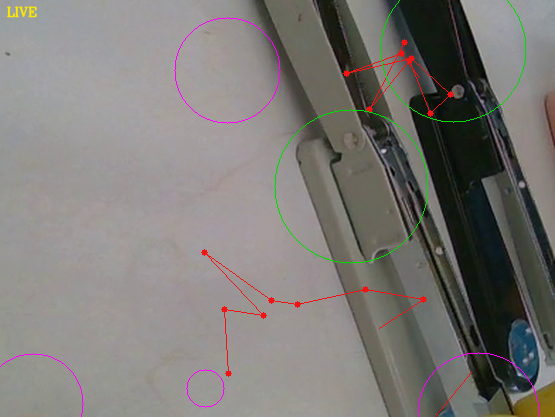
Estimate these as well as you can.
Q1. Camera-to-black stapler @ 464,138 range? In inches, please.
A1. 10.4

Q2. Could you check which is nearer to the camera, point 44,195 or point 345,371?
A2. point 44,195

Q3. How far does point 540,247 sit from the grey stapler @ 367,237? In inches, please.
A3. 4.0

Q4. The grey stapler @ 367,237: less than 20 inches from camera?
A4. Yes

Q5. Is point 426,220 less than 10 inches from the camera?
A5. Yes

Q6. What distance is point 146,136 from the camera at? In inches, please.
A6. 6.8

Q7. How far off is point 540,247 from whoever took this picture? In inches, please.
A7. 10.2

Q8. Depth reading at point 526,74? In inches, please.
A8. 14.6

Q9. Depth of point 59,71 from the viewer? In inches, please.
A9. 6.3

